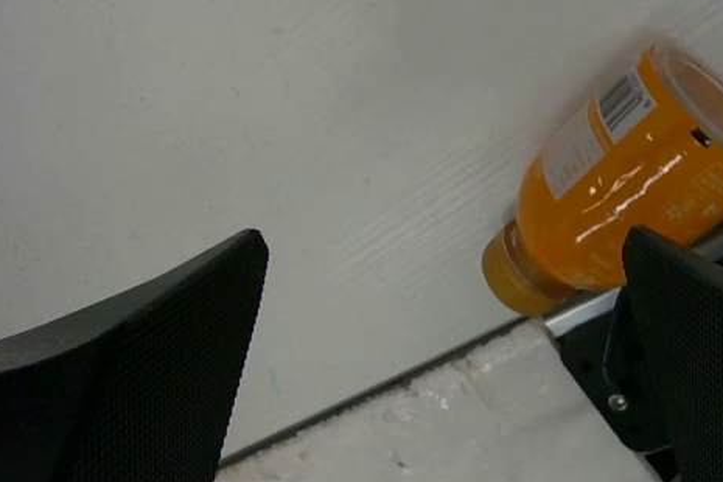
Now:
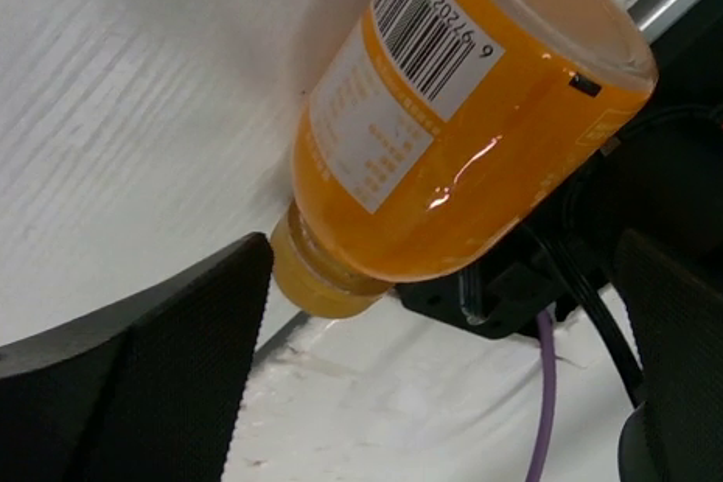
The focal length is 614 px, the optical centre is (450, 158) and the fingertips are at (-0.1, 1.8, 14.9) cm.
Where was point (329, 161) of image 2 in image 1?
[544, 166]
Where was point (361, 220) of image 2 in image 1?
[549, 206]
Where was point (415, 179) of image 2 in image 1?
[588, 181]
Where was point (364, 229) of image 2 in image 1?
[549, 216]
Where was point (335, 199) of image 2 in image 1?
[538, 192]
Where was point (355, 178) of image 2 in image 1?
[554, 176]
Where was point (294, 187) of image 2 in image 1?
[517, 203]
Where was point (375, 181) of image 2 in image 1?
[565, 178]
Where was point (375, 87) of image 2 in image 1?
[584, 124]
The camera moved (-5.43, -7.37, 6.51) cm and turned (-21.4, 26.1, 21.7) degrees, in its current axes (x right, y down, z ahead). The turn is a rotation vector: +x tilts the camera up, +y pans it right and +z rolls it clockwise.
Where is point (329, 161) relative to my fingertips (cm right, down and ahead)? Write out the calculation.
Same point in image 1: (544, 166)
Lens distortion: small
Without the rotation = (544, 166) rotated by (21.4, -26.1, -21.7) degrees = (205, -59)
Parallax in y = -59 − 161 = -220 px
Pixels from centre = -59 − 158 = -217 px
Depth = (focal length × move down − pixels from centre × move ahead) ÷ parallax = (614 × (-7.37) − (-217) × 6.51) ÷ (-220) = (-4525.18 − (-1412.67)) ÷ (-220) = -3112.51 ÷ (-220) = 14.1 cm
Right of the camera = (x − centre x) × depth ÷ focal length = (329 − 450) × 14.1 ÷ 614 = -2.8 cm
Down from the camera = (y − centre y) × depth ÷ focal length = (161 − 158) × 14.1 ÷ 614 = 0.1 cm
From the fingertips = (right, down, depth) − fingertips = (-2.8, 0.1, 14.1) − (-0.1, 1.8, 14.9) = (-2.7, -1.7, -0.8) cm
Between the fingers? maybe
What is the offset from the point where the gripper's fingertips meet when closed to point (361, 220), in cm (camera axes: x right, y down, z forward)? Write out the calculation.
Same point in image 1: (549, 206)
Lens distortion: small
Without the rotation = (549, 206) rotated by (21.4, -26.1, -21.7) degrees = (229, -17)
Parallax in y = -17 − 220 = -237 px
Pixels from centre = -17 − 158 = -175 px
Depth = (focal length × move down − pixels from centre × move ahead) ÷ parallax = (614 × (-7.37) − (-175) × 6.51) ÷ (-237) = (-4525.18 − (-1139.25)) ÷ (-237) = -3385.93 ÷ (-237) = 14.3 cm
Right of the camera = (x − centre x) × depth ÷ focal length = (361 − 450) × 14.3 ÷ 614 = -2.1 cm
Down from the camera = (y − centre y) × depth ÷ focal length = (220 − 158) × 14.3 ÷ 614 = 1.4 cm
From the fingertips = (right, down, depth) − fingertips = (-2.1, 1.4, 14.3) − (-0.1, 1.8, 14.9) = (-2.0, -0.4, -0.6) cm
Between the fingers? yes
